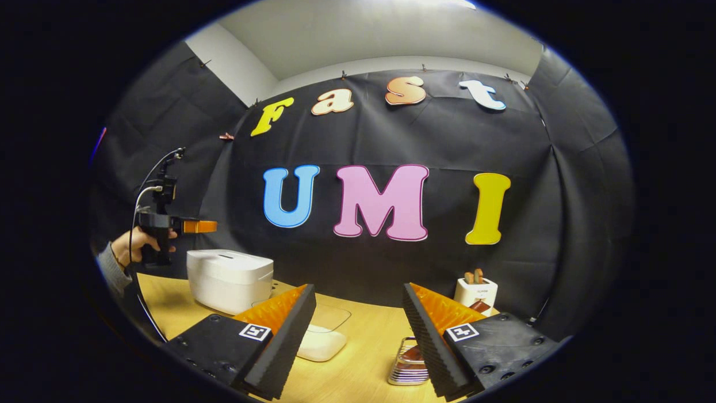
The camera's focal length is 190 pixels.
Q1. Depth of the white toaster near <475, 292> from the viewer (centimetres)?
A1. 41.0 centimetres.

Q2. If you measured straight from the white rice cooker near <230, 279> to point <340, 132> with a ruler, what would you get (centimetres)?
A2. 77.8 centimetres.

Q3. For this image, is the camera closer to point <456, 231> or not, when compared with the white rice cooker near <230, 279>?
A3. No.

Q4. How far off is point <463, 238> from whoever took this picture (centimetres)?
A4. 58.0 centimetres.

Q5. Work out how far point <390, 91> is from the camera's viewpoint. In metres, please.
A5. 0.780 metres.

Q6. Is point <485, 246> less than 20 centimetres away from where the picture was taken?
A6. No.

